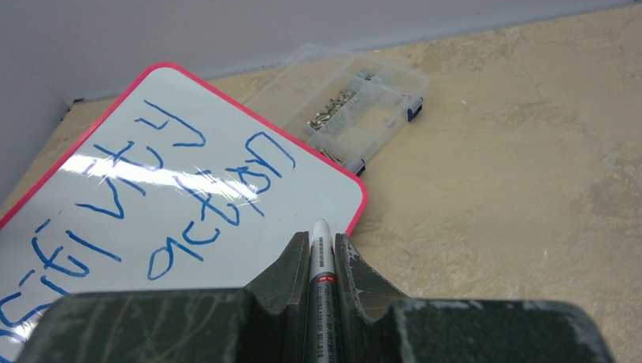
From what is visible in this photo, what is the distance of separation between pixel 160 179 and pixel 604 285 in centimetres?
41.9

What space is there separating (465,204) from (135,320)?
37.8 cm

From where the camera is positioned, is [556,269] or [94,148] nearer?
[556,269]

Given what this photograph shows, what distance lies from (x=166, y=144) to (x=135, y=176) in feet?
0.14

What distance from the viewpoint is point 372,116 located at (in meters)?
0.46

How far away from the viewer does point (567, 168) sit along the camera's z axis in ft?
1.16

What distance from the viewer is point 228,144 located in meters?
0.36

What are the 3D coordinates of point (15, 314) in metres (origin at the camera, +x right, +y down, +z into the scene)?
(-0.255, 0.111, 0.287)

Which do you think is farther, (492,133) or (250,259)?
(492,133)

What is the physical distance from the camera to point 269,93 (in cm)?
58.1

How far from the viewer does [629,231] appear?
0.996 ft

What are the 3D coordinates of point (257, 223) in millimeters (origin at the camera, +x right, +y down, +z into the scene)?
(-64, 42, 344)

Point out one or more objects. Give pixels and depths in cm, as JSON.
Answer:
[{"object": "marker", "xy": [321, 257], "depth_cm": 11.8}]

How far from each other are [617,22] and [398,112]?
32.0 centimetres

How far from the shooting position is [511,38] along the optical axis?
0.48m

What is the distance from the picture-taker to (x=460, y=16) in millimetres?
529

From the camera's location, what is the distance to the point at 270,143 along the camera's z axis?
37.0cm

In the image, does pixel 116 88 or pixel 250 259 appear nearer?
pixel 250 259
